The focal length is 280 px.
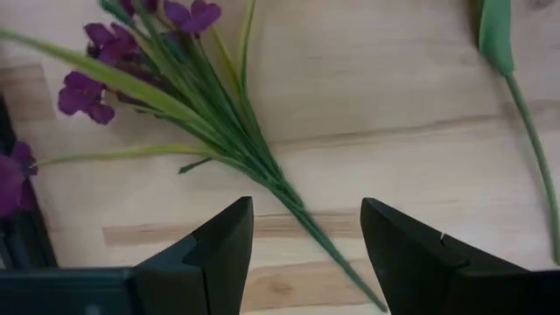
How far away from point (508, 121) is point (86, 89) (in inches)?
12.18

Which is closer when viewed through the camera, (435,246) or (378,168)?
(435,246)

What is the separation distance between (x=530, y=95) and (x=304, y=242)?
0.209 m

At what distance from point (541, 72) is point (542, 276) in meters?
0.247

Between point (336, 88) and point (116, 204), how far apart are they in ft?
0.620

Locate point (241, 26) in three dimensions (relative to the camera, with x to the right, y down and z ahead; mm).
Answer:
(-28, -91, 193)

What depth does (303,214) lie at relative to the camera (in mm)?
228

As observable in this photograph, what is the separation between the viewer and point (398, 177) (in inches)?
8.86

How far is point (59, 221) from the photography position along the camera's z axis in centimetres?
21.9

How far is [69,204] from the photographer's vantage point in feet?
0.709

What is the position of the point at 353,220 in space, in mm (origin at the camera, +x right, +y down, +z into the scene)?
(58, 49, 232)

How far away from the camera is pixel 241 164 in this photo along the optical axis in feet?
0.685

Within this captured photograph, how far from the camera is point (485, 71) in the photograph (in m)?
0.208

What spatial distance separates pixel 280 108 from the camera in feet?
0.681

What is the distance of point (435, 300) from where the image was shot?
6.3 centimetres

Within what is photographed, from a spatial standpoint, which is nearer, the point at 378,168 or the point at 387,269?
the point at 387,269

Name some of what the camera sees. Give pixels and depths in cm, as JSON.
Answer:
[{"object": "slatted wooden table", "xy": [395, 96], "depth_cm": 21.0}, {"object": "purple-bloomed green-stemmed flower sprig", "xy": [189, 104], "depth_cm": 19.6}]
